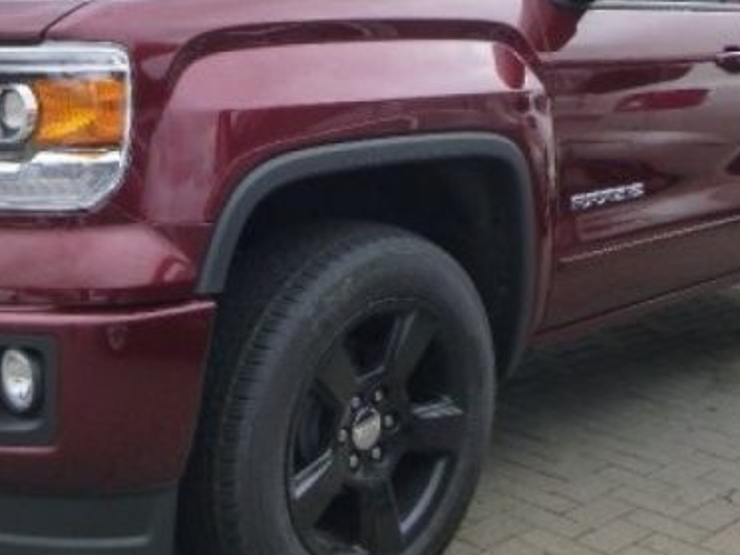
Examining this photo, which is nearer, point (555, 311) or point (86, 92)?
point (86, 92)

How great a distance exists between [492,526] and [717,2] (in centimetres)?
181

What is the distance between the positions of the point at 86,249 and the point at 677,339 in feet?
12.9

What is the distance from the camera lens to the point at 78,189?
7.47ft

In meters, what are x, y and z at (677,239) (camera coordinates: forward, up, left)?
(3.86, 0.12, -0.93)

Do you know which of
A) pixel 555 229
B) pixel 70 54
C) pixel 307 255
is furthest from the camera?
pixel 555 229

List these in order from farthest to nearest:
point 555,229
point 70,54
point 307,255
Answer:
point 555,229, point 307,255, point 70,54

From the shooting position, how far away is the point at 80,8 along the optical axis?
231 cm

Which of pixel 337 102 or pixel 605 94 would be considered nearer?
pixel 337 102

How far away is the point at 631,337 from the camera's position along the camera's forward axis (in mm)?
5666

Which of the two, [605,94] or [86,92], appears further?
[605,94]

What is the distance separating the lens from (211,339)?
2.49 m

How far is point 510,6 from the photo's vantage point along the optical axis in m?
3.08

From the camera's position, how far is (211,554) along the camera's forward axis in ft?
8.70

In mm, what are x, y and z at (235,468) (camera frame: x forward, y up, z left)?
(2530, -376, 268)

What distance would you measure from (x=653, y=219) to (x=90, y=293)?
1999 millimetres

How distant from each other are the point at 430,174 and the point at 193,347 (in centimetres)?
93

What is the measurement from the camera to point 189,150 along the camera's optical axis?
7.64 ft

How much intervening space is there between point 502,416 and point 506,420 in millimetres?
30

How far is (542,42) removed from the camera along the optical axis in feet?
10.4

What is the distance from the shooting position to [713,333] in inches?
230

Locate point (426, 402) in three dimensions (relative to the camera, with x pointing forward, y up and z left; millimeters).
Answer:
(3048, -296, -134)

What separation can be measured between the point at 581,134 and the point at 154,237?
1451mm
